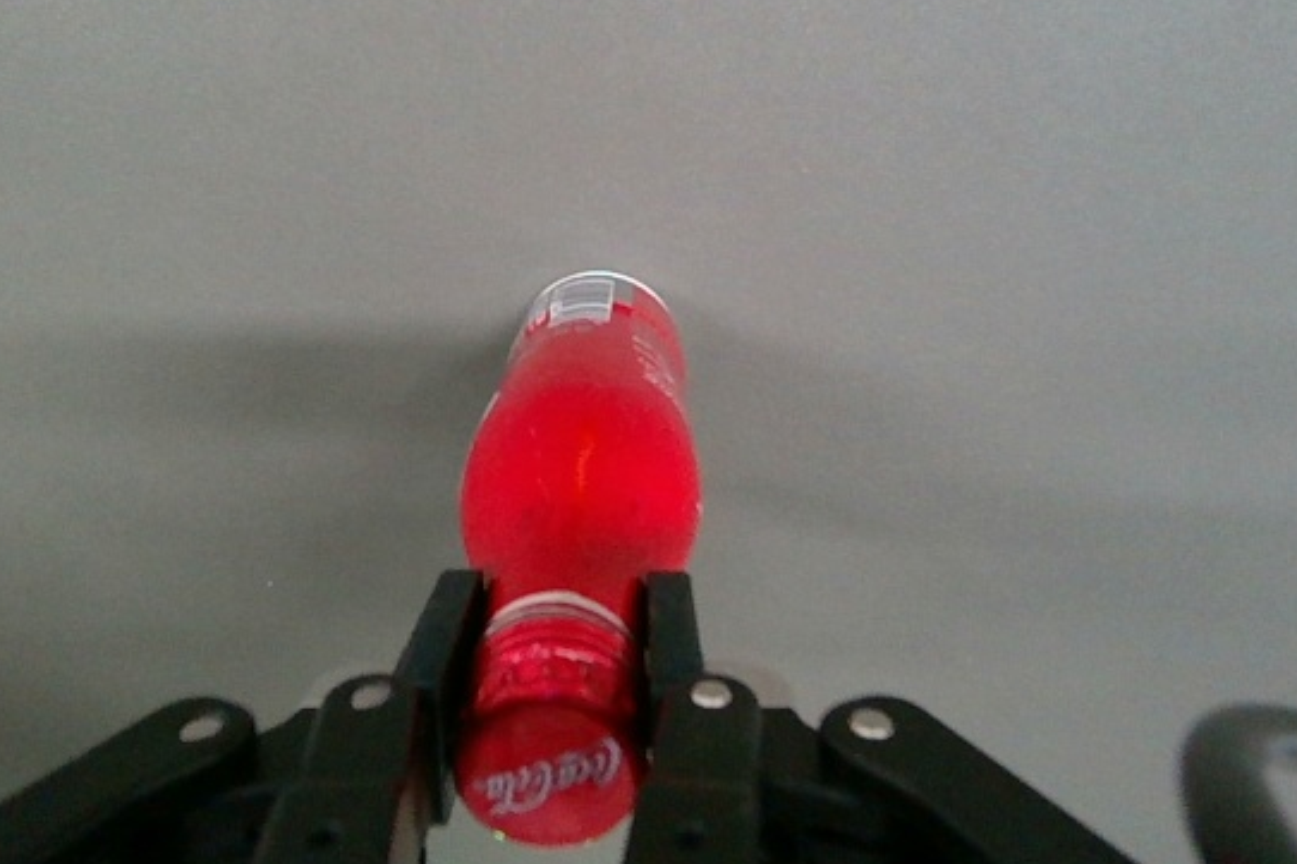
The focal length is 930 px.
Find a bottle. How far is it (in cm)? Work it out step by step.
Location: (580, 496)
Endpoints: (468, 556), (686, 561)
Apparent span = √((686 - 468)² + (561 - 556)²) = 218 px
Real span ≈ 3.9 cm
Distance from the camera = focal length × real span / apparent span = 930 × 3.9 / 218 = 16.6 cm
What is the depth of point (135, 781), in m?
0.09
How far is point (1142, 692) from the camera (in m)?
0.33
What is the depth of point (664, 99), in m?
0.28
